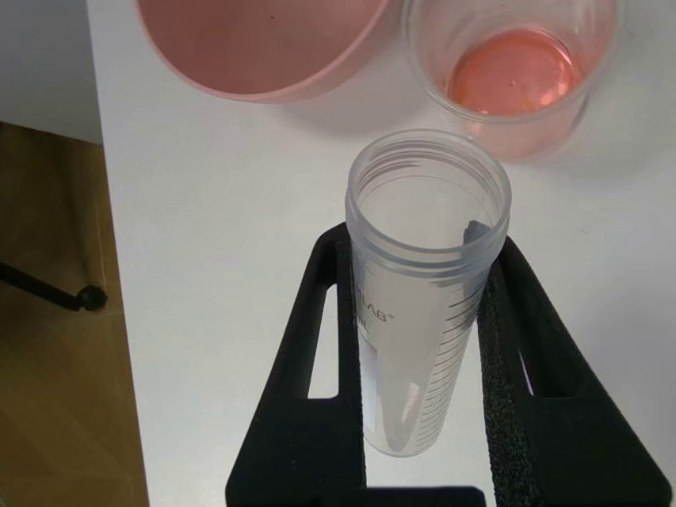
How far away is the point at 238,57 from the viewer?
1.032 ft

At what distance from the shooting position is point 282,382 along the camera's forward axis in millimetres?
83

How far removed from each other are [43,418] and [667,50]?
64.66 inches

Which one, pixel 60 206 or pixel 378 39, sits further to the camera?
pixel 60 206

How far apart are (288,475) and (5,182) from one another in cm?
180.0

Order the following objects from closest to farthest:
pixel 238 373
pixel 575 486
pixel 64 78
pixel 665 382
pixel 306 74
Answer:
pixel 575 486
pixel 665 382
pixel 306 74
pixel 238 373
pixel 64 78

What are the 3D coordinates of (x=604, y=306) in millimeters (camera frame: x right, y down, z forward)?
(147, 30, 272)

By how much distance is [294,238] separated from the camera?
0.338 metres

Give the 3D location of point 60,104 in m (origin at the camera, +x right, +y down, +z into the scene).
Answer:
(-0.400, -0.216, 0.764)

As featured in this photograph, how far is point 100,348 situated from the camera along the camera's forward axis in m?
1.377

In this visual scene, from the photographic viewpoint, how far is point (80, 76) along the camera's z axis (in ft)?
2.245

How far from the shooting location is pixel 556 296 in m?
0.281

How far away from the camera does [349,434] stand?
0.073 m

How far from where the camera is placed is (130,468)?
1.349 meters

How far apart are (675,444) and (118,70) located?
43.4 cm

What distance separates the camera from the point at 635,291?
0.267 meters

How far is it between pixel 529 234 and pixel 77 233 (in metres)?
1.438

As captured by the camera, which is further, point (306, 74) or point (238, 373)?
point (238, 373)

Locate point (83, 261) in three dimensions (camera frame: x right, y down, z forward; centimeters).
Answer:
(-69.7, 2.3, 144.9)

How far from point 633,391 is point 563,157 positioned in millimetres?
135

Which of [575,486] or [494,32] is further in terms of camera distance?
[494,32]

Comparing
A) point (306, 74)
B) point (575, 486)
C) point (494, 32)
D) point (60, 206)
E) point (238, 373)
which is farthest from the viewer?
point (60, 206)

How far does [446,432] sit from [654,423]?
0.114 metres
